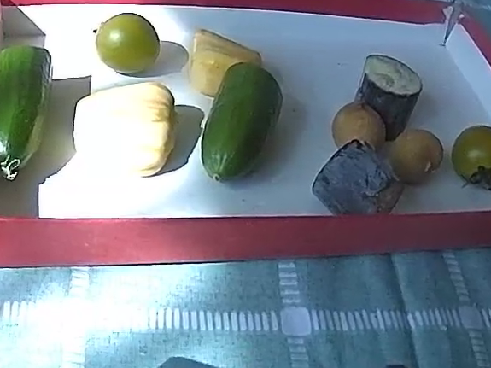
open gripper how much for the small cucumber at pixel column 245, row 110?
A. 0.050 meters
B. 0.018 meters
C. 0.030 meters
C. 0.030 meters

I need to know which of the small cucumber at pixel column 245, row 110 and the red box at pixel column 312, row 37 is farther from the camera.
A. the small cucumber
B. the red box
B. the red box

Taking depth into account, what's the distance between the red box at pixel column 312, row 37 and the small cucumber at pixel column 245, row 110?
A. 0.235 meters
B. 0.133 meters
B. 0.133 meters

